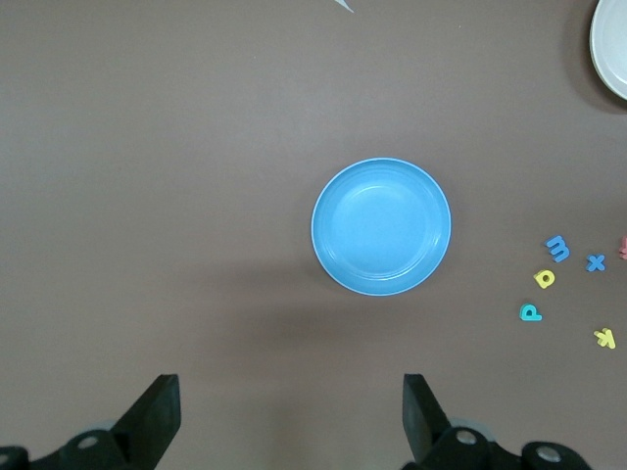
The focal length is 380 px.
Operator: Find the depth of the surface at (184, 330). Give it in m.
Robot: About 0.586 metres from the camera.
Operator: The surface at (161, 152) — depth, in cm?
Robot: Looks like 54.3 centimetres.
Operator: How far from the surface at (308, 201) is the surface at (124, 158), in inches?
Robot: Somewhere around 10.7 inches.
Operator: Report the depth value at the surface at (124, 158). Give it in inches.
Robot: Close to 21.4 inches.
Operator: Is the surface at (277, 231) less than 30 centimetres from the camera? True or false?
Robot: False.
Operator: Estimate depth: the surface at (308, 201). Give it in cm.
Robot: It's about 55.4 centimetres away.
